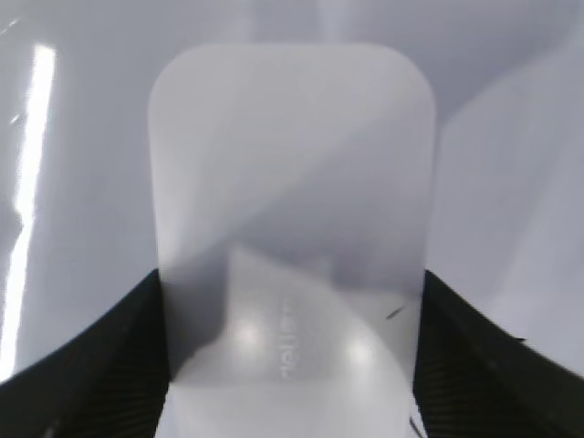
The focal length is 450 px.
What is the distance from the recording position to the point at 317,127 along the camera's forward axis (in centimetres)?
9.3

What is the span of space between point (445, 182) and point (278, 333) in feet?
0.374

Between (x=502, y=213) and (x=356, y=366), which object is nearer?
(x=356, y=366)

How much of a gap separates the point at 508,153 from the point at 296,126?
124 millimetres

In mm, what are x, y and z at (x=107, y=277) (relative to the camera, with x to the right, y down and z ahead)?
(-86, 35, 208)

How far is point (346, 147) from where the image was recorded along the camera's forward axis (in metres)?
0.094

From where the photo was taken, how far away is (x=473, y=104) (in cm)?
17.6

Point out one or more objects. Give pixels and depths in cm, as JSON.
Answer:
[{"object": "eraser", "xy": [290, 182], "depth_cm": 9.5}]

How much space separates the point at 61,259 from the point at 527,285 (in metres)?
0.209

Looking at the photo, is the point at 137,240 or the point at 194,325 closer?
the point at 194,325

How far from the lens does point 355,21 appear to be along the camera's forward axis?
0.169 m

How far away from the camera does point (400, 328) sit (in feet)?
0.341

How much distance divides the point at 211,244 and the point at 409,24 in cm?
12.0

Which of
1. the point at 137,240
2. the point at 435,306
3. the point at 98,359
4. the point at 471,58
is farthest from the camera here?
the point at 137,240

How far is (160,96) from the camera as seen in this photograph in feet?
0.302

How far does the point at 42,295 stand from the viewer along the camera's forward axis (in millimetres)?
212

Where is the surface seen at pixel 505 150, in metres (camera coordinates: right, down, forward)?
(0.085, -0.021, 0.181)

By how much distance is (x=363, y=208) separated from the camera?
9.6 centimetres
